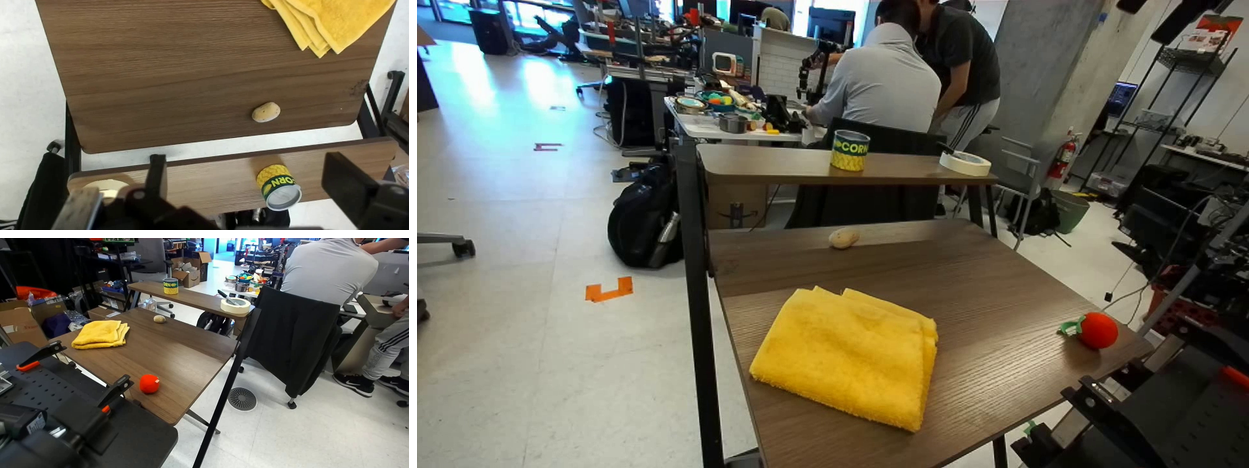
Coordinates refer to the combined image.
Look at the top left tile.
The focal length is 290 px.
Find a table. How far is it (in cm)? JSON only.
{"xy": [181, 69], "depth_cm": 55.7}
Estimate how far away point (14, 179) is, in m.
1.51
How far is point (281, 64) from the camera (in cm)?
58.2
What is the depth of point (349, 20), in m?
0.54
